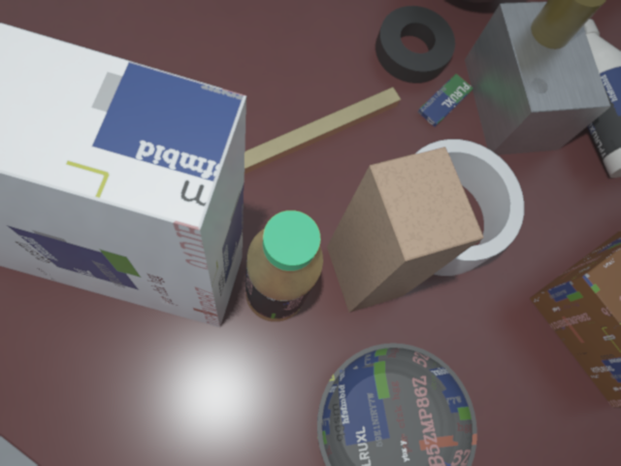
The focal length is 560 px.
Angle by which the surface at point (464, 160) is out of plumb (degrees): 0
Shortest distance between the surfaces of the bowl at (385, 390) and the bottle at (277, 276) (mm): 49
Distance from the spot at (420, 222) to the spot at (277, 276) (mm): 85
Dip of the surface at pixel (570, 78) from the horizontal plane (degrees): 0
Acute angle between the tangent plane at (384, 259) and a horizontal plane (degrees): 90
